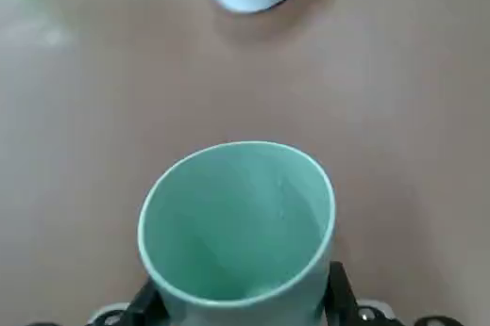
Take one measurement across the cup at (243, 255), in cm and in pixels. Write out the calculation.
True size ≈ 5.9 cm
Edge pixels: (141, 255), (329, 255)
Size in pixels = 329 - 141 = 188 px
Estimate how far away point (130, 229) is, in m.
0.32
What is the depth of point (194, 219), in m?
0.15
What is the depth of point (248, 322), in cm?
10.6
